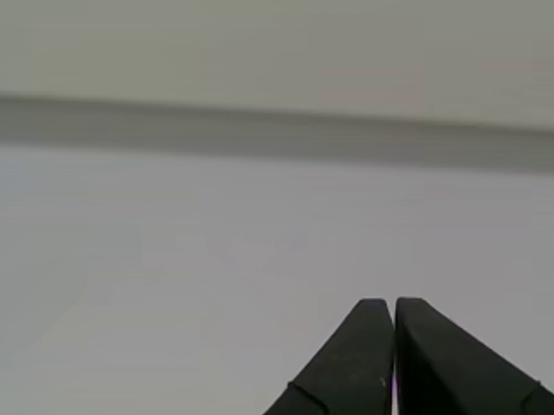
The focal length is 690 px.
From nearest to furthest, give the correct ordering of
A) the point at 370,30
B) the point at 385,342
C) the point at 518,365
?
1. the point at 385,342
2. the point at 370,30
3. the point at 518,365

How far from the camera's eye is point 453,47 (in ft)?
1.401

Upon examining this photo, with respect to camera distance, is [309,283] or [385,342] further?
[309,283]

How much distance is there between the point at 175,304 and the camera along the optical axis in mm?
530

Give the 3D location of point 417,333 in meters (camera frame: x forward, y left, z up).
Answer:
(0.087, -0.018, -0.016)

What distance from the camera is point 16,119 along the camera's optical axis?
492 mm

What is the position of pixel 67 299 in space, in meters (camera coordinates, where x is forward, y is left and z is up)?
(0.533, 0.160, -0.070)

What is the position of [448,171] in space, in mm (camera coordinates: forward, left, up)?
(486, -124, 26)

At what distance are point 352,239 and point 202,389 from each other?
0.174 m

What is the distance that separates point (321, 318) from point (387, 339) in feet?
1.461

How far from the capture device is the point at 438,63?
43.2 centimetres

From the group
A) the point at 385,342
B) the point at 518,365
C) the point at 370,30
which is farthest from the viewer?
the point at 518,365

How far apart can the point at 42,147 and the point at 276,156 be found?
16.6 centimetres

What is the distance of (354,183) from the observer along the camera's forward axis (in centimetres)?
49.3

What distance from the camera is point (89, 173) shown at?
50.1cm

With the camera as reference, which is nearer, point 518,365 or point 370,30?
point 370,30

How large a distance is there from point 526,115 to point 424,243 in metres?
0.121

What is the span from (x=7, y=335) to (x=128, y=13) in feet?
0.902

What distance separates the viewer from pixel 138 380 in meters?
0.552

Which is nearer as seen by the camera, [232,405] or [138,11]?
[138,11]

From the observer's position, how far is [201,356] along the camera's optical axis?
54.2 centimetres

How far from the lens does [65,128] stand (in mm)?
492

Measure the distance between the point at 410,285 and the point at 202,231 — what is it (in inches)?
6.34
